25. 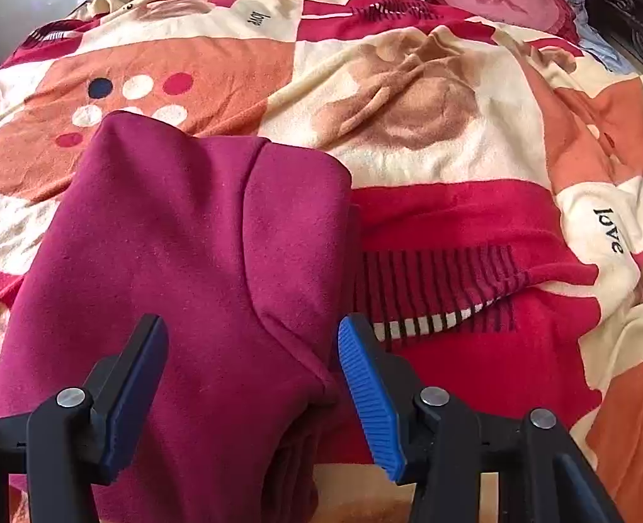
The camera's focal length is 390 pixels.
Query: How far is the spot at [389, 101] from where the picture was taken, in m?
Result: 0.322m
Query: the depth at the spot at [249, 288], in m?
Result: 0.186m
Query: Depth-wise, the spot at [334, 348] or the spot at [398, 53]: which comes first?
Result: the spot at [334, 348]
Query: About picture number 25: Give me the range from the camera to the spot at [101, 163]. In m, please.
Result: 0.221m
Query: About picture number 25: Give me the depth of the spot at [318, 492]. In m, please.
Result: 0.177m
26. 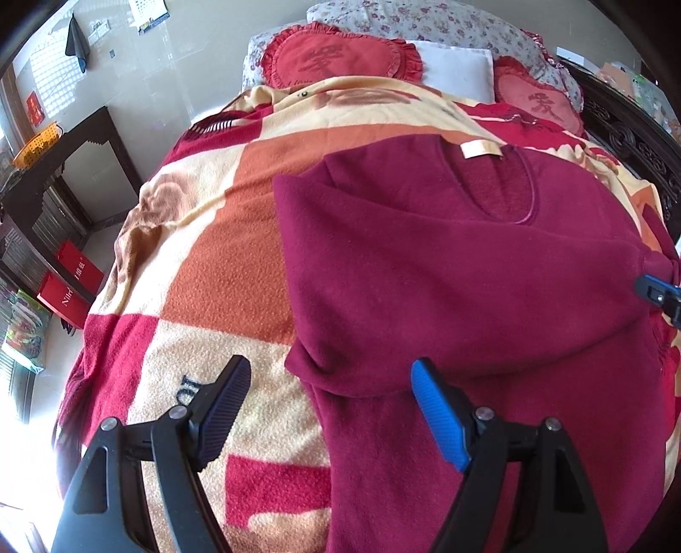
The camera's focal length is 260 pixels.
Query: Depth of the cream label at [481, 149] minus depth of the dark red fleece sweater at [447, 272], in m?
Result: 0.032m
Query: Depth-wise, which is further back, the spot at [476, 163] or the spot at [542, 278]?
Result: the spot at [476, 163]
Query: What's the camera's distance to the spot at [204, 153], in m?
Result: 0.275m
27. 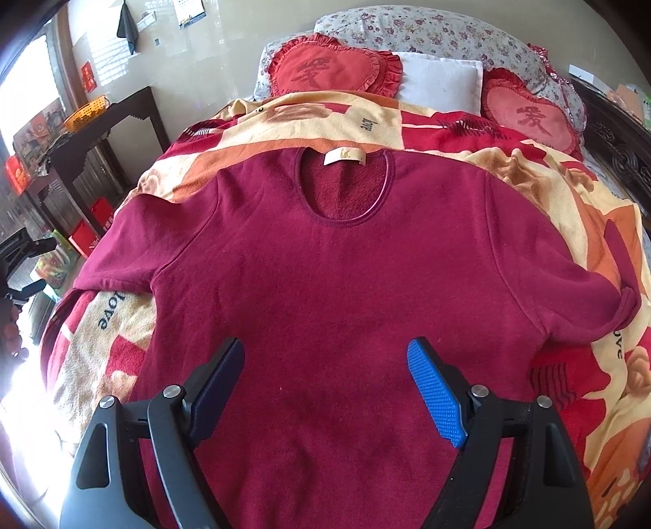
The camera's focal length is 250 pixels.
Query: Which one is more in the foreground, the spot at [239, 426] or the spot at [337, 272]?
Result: the spot at [239, 426]
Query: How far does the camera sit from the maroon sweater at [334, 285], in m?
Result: 0.209m
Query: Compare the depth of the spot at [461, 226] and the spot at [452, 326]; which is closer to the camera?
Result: the spot at [452, 326]
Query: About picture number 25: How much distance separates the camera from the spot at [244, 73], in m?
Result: 0.342m
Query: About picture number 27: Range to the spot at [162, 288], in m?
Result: 0.212m
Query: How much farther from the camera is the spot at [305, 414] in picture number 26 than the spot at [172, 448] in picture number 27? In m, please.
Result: 0.100m
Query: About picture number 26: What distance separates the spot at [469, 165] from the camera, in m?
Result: 0.201m
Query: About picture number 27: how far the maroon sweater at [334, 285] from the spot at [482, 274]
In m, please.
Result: 0.129m
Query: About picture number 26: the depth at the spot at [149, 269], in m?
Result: 0.210m
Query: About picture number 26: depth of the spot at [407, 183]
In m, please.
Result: 0.203m
